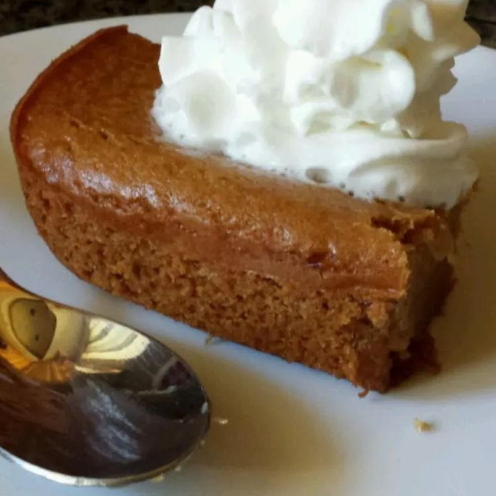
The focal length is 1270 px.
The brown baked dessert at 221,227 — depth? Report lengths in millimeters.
About 240 mm from the camera.

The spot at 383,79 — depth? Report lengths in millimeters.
About 241 mm from the camera.

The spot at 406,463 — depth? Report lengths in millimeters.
About 228 mm from the camera.

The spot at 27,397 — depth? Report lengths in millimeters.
About 233 mm from the camera.

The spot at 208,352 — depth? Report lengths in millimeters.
About 252 mm from the camera.

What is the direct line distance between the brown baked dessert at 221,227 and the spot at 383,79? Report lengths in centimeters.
4.2 cm or so.

